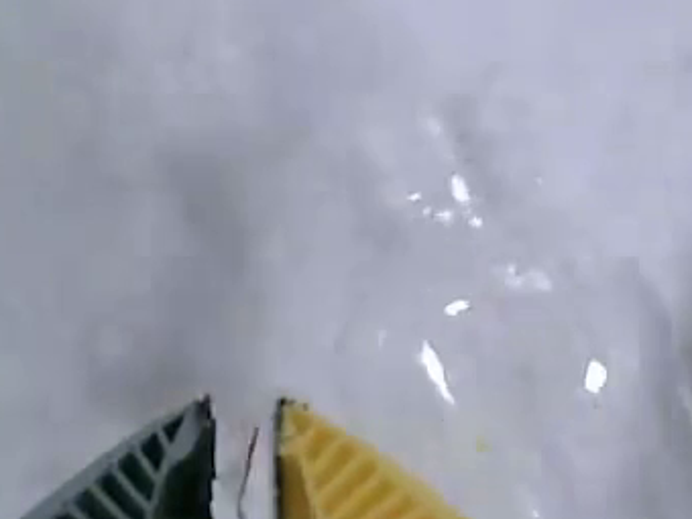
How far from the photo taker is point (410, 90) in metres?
0.133

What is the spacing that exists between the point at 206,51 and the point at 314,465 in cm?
5.8

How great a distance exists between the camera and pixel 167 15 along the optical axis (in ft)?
0.414

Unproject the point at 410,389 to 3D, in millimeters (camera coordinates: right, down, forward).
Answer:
(10, 20, 138)

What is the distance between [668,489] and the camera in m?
0.145

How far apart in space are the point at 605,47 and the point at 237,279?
6.3 cm

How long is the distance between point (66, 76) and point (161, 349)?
4.0 cm

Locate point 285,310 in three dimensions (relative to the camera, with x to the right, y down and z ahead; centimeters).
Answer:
(-0.9, 0.7, 13.3)

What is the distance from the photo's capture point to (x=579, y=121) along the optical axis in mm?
137

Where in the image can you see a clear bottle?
(526,391)

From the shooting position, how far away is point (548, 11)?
0.443 ft

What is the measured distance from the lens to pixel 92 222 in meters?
0.127

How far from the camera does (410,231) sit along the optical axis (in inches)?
5.30

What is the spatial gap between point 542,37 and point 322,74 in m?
0.032

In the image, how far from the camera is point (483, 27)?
0.134 meters
